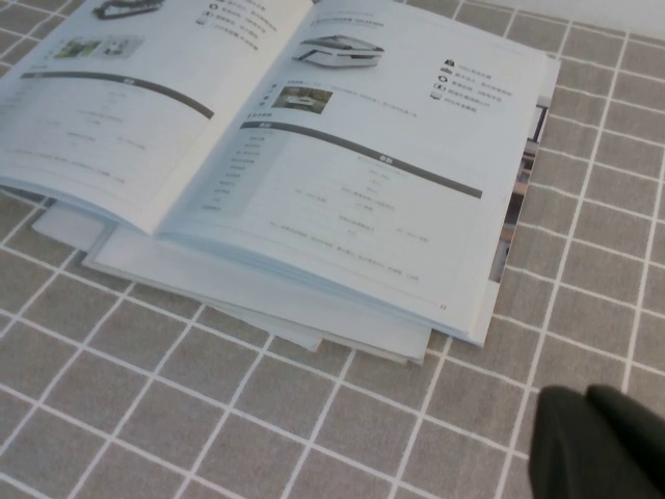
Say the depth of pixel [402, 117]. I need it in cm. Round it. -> I'd estimate 46 centimeters.
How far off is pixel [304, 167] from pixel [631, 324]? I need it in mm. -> approx 224 millimeters
